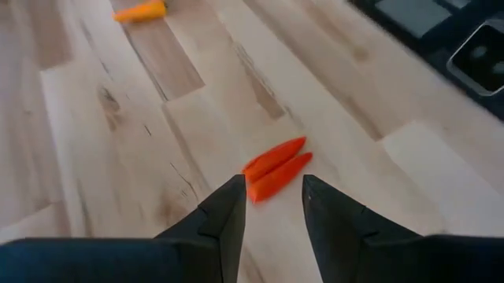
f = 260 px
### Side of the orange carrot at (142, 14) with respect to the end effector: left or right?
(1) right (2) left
2

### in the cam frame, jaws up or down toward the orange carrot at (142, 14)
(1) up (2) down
1

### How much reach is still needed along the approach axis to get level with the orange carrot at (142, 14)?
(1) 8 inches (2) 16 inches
1

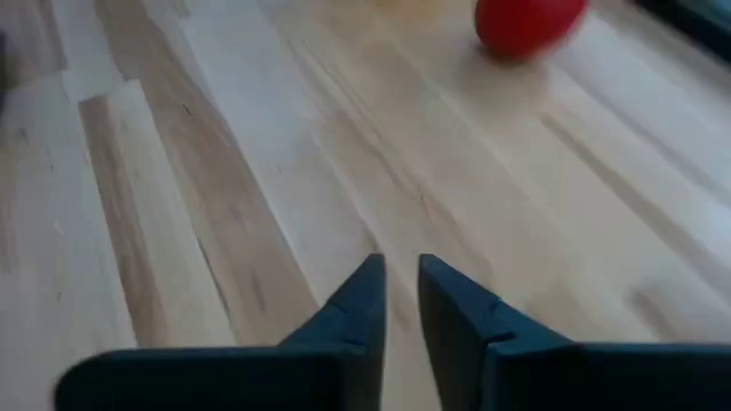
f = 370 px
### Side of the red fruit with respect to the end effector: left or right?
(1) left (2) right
2

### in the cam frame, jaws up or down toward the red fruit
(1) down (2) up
2

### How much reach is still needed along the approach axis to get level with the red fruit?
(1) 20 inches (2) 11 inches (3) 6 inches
3

